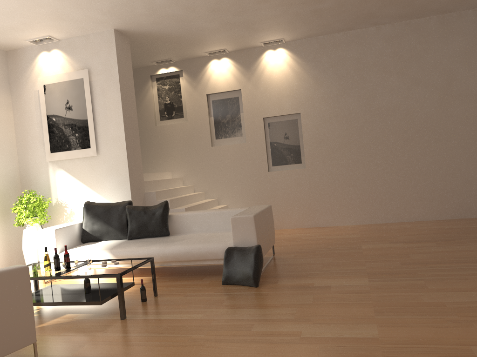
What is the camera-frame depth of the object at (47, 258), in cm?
431.9
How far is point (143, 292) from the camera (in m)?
4.325
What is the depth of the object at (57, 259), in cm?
429.7
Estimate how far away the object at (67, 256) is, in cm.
437.3
